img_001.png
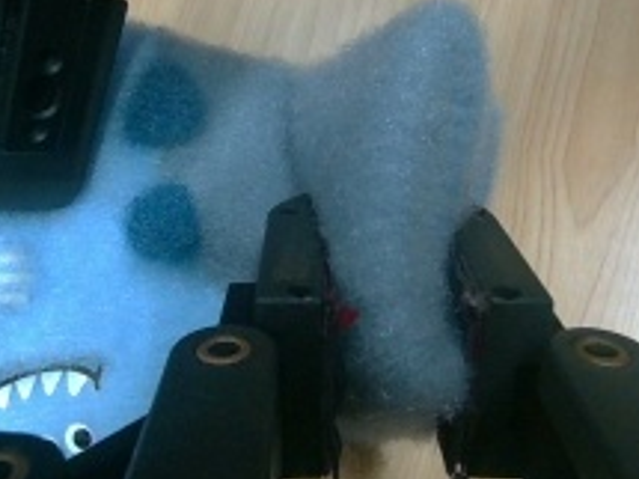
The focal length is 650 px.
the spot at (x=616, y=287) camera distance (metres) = 0.214
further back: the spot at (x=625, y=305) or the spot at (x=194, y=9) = spot at (x=194, y=9)
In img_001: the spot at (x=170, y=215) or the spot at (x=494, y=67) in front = spot at (x=170, y=215)
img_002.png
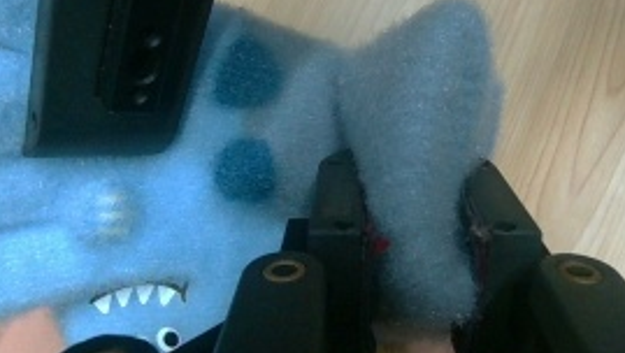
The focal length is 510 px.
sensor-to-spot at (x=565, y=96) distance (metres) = 0.219
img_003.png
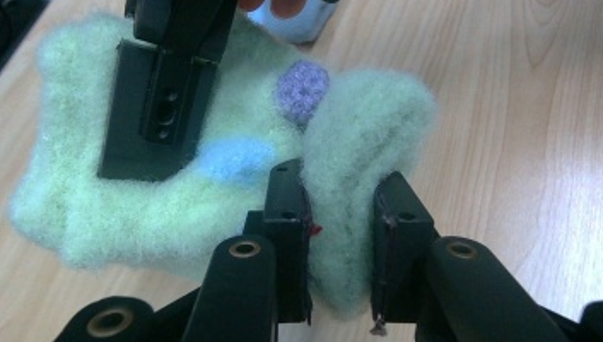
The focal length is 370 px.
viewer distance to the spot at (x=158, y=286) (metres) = 0.222
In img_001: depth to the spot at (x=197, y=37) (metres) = 0.284
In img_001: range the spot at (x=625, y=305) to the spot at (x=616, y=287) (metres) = 0.006
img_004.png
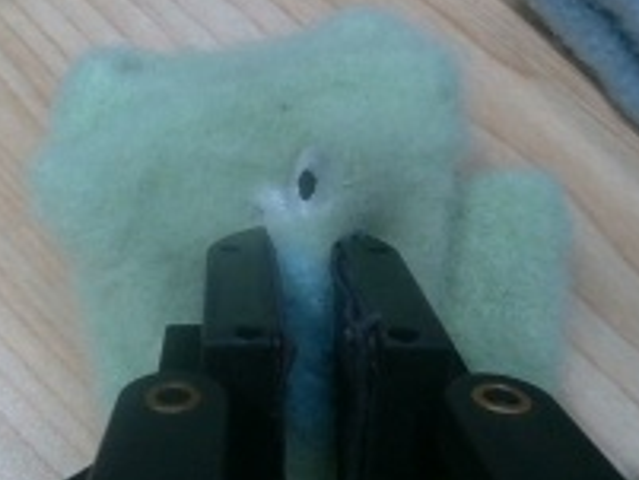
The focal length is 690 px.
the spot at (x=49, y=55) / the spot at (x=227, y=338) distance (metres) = 0.092
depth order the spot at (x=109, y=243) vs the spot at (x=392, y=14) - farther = spot at (x=392, y=14)
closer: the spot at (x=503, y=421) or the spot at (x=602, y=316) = spot at (x=503, y=421)
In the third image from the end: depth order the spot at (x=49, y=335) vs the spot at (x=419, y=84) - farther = spot at (x=49, y=335)
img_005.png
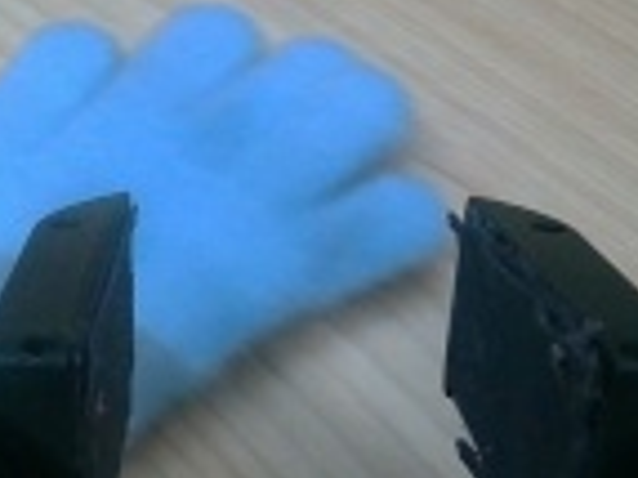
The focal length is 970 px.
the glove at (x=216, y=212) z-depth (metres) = 0.169
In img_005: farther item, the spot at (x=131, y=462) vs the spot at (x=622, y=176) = spot at (x=622, y=176)
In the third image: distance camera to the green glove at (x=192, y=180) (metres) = 0.101
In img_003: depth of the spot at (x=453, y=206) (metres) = 0.193
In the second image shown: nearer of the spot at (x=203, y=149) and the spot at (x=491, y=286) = spot at (x=491, y=286)
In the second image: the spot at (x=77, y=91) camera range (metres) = 0.106
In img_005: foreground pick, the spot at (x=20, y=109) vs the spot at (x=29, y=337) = spot at (x=29, y=337)
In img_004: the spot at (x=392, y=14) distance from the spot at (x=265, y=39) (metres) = 0.027
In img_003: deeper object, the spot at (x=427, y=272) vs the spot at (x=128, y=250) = spot at (x=128, y=250)
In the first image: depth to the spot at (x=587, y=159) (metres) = 0.229
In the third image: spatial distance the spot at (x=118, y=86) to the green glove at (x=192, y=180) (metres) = 0.030
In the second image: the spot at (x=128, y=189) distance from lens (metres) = 0.122
